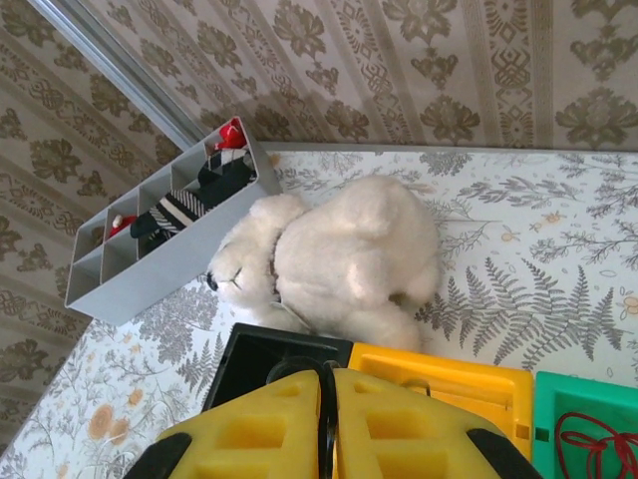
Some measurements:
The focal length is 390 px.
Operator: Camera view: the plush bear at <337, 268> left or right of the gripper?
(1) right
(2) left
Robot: 1
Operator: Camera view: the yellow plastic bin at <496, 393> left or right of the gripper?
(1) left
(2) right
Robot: 2
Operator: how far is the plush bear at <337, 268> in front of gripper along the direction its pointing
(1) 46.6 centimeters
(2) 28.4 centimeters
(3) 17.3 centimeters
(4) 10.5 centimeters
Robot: 3
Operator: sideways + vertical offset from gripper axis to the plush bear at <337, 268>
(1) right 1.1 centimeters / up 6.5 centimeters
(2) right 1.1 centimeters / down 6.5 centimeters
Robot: 2
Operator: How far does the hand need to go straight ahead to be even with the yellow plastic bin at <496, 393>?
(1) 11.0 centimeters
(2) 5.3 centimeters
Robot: 1
